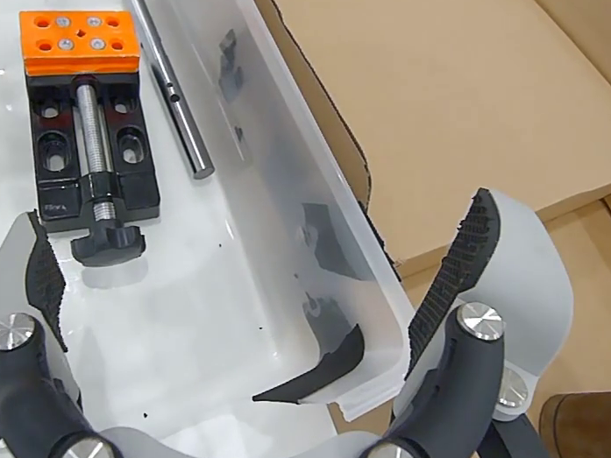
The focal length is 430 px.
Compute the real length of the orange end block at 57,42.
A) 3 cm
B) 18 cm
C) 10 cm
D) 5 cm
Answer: D)
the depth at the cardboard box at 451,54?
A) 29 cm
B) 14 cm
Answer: A)
